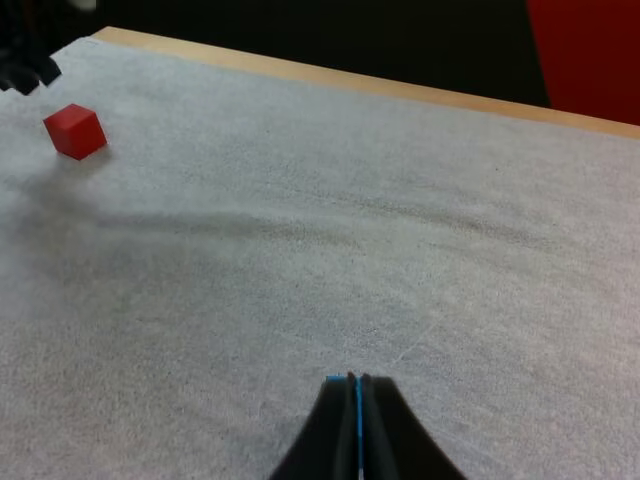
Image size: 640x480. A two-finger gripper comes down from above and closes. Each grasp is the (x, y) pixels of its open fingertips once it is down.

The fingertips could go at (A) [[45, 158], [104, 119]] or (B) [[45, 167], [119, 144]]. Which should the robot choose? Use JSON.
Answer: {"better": "A", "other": "slips"}

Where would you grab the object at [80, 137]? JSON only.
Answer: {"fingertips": [[42, 149], [113, 130]]}

